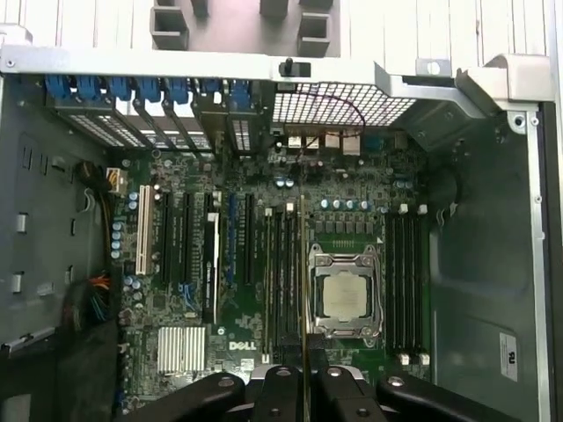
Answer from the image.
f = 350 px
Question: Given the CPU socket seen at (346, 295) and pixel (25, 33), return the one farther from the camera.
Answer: CPU socket seen at (346, 295)

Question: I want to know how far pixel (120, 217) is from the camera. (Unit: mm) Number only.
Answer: 343

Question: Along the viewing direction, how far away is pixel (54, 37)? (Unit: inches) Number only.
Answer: 14.7

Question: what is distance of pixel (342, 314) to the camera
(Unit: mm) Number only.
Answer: 344

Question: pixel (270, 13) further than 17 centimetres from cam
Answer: Yes

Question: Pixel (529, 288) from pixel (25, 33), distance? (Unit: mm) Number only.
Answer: 377

